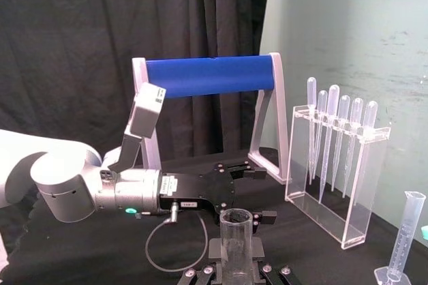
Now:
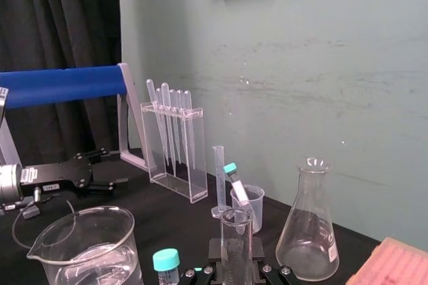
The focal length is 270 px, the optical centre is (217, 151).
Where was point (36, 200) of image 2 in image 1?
[173, 218]
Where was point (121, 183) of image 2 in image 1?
[267, 217]
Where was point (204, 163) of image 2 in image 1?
[371, 200]
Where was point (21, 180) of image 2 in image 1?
[161, 191]
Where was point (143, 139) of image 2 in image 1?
[285, 146]
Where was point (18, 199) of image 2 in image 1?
[154, 210]
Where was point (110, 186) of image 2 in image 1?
[255, 220]
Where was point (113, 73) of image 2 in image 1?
[263, 64]
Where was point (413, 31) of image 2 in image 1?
out of view
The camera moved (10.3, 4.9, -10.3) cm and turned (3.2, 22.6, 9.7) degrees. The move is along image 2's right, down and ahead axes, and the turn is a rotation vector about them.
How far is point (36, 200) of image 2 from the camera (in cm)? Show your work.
Match in image 1: (173, 218)
Lens distortion: small
Without the rotation = (173, 218) rotated by (-3.2, -22.6, -9.7) degrees = (64, 264)
Parallax in y = 264 − 200 = 64 px
Pixels from centre = 264 − 151 = 113 px
Depth = (focal length × move down − pixels from centre × move ahead) / parallax = (270 × 4.9 − 113 × (-10.3)) / 64 = (1323 − (-1163.9)) / 64 = 2486.9 / 64 = 38.9 cm
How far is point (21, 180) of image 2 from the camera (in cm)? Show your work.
Match in image 1: (161, 191)
Lens distortion: small
Without the rotation = (161, 191) rotated by (-3.2, -22.6, -9.7) degrees = (43, 236)
Parallax in y = 236 − 180 = 56 px
Pixels from centre = 236 − 151 = 85 px
Depth = (focal length × move down − pixels from centre × move ahead) / parallax = (270 × 4.9 − 85 × (-10.3)) / 56 = (1323 − (-875.5)) / 56 = 2198.5 / 56 = 39.3 cm
